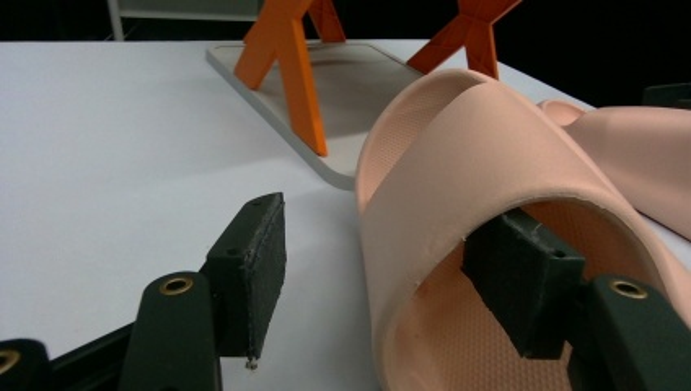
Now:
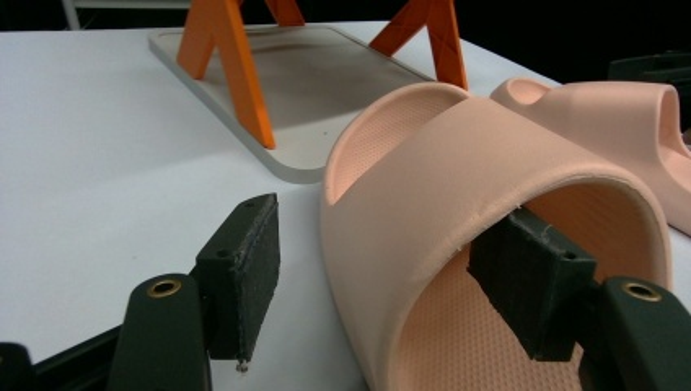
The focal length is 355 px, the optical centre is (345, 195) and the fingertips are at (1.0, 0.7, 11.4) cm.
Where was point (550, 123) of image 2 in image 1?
[585, 145]
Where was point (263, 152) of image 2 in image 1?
[315, 159]
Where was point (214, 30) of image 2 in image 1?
[276, 43]
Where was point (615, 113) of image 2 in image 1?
[652, 139]
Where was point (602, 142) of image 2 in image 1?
[637, 167]
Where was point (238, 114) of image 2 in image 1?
[293, 123]
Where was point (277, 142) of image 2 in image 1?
[329, 150]
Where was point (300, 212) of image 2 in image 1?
[347, 217]
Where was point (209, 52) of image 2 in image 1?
[269, 65]
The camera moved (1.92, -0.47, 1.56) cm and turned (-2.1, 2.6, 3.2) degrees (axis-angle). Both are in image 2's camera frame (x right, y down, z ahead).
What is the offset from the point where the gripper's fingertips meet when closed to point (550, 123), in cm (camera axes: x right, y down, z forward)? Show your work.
Match in image 1: (585, 145)
Lens distortion: small, but there's too little parallax to triangulate reliably
Estimated depth ≈ 30.3 cm
Right of the camera ≈ 17.6 cm
Down from the camera ≈ -6.3 cm
From the fingertips = (right, down, depth) − fingertips = (17.6, -6.3, 30.3) − (1.0, 0.7, 11.4) = (16.6, -7.0, 18.9) cm
Between the fingers? no
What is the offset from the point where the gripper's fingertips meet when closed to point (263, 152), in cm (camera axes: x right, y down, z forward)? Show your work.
Match in image 1: (315, 159)
Lens distortion: small
Corrected for the turn = (315, 159) rotated by (2.1, -2.6, -3.2) degrees = (296, 148)
Shift in x = 296 − 263 = 33 px
Pixels from centre = 296 − 345 = -49 px
Depth = (focal length × move right − pixels from centre × move ahead) ÷ shift = (355 × 1.92 − (-49) × 1.56) ÷ 33 = (681.6 − (-76.44)) ÷ 33 = 758.04 ÷ 33 = 23.0 cm
Right of the camera = (x − centre x) × depth ÷ focal length = (263 − 345) × 23.0 ÷ 355 = -5.3 cm
Down from the camera = (y − centre y) × depth ÷ focal length = (152 − 195) × 23.0 ÷ 355 = -2.8 cm
From the fingertips = (right, down, depth) − fingertips = (-5.3, -2.8, 23.0) − (1.0, 0.7, 11.4) = (-6.3, -3.5, 11.6) cm
Between the fingers? no
